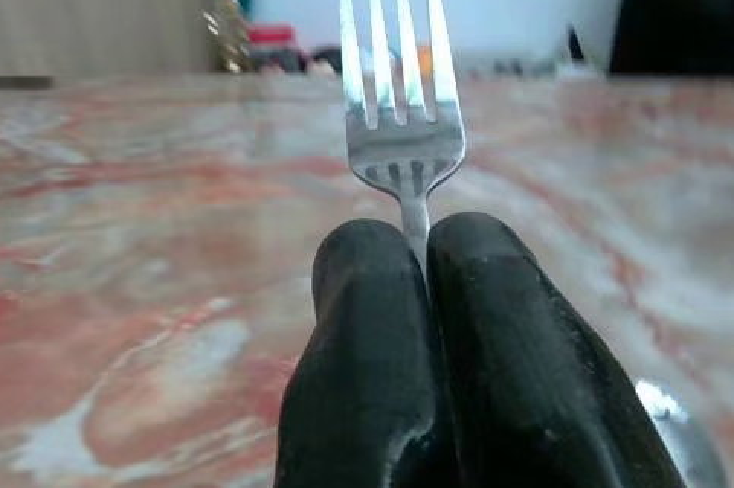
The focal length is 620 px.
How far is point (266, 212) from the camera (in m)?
0.435
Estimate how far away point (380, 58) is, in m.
0.131
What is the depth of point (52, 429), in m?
0.250
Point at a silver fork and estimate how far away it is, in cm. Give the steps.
Pixel: (405, 148)
Edge pixels: (347, 121), (459, 115)
Size in pixels = sqrt((459 - 347)^2 + (121 - 115)^2) = 112 px
True size: about 2.2 cm
Distance = focal length * true size / size in pixels = 620 * 2.2 / 112 = 12.2 cm
